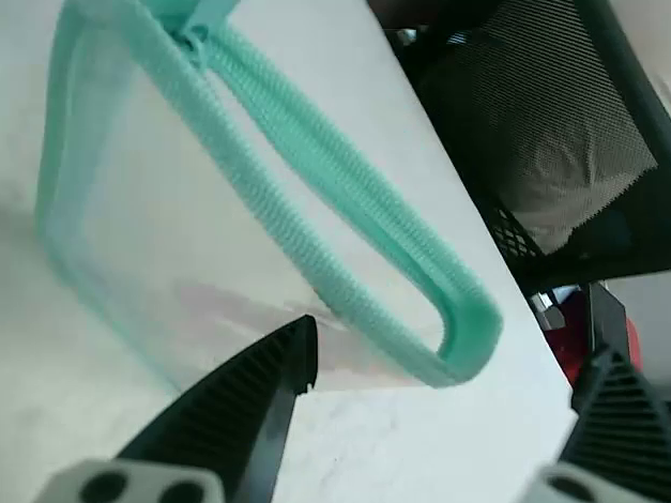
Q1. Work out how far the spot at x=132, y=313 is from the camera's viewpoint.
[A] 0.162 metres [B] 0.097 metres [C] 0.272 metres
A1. [C] 0.272 metres

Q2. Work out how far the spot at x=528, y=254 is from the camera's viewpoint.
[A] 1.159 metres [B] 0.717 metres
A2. [B] 0.717 metres

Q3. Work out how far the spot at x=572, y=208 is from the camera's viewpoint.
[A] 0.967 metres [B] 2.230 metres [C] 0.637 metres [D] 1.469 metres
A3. [C] 0.637 metres

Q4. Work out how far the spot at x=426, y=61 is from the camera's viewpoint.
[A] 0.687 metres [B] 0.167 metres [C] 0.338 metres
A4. [A] 0.687 metres

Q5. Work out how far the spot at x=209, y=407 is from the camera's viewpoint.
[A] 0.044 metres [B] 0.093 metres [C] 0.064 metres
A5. [B] 0.093 metres

